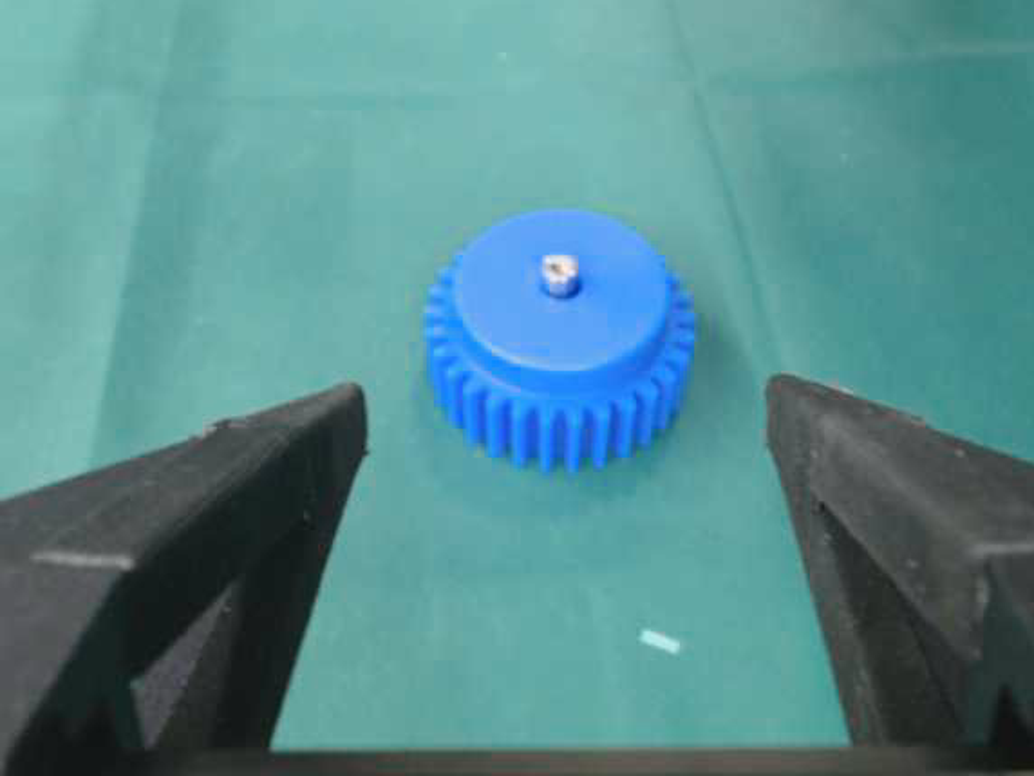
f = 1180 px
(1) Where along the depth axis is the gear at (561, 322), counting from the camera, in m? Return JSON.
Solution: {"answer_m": 0.379}
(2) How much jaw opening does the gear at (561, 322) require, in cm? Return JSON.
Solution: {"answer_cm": 8.9}
